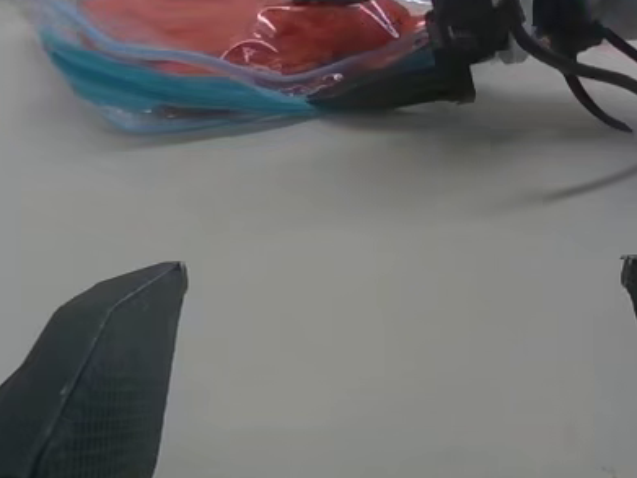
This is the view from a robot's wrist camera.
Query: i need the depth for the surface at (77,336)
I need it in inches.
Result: 3 inches
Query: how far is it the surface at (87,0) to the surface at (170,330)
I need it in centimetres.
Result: 32 centimetres
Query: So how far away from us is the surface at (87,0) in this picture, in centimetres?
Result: 36 centimetres
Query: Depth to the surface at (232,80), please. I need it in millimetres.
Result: 319 millimetres
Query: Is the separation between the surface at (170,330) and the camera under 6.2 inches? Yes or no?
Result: Yes
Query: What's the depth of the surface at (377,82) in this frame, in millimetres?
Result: 331 millimetres
